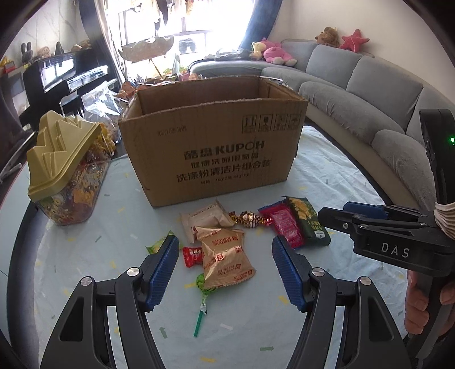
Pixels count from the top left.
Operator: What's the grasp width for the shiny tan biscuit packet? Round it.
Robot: approximately 5 cm
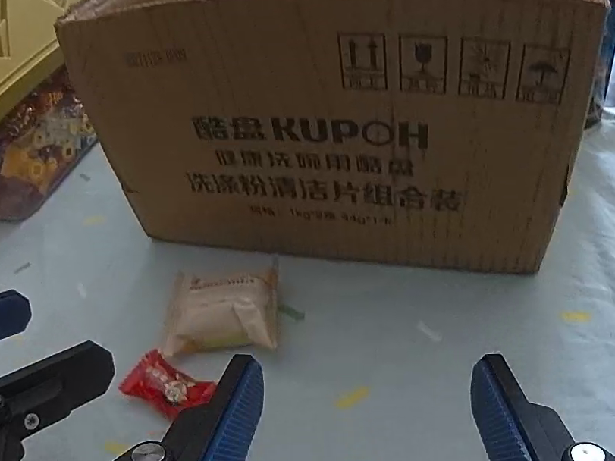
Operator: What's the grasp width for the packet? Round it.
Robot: approximately 4 cm
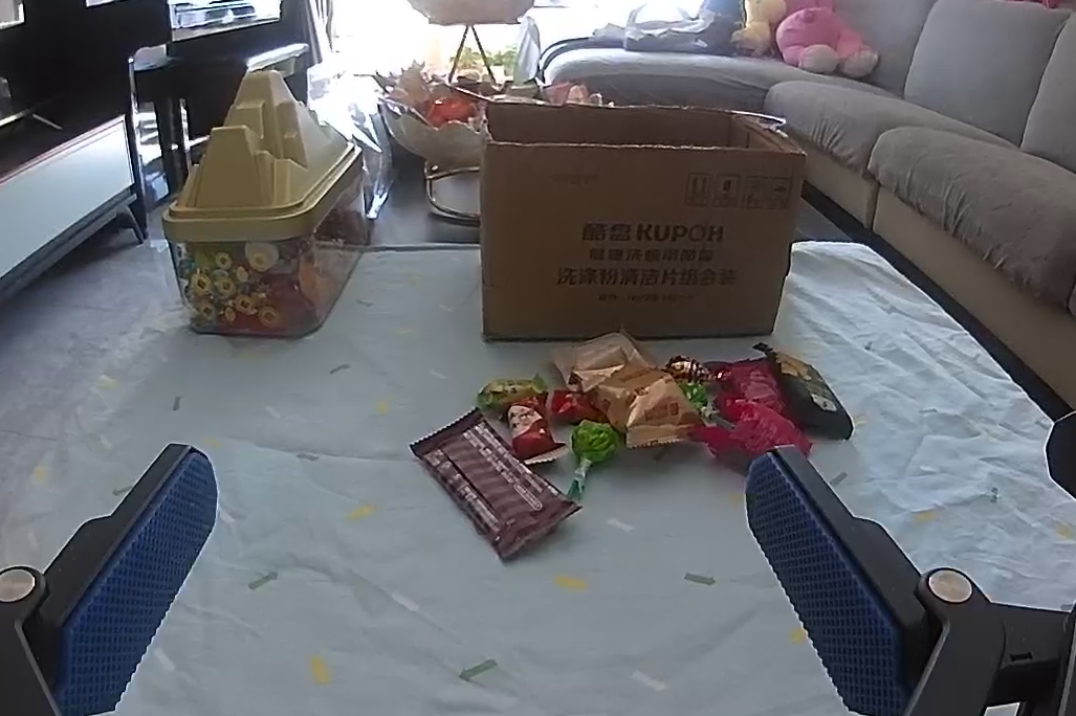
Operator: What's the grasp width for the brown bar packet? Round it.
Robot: approximately 4 cm
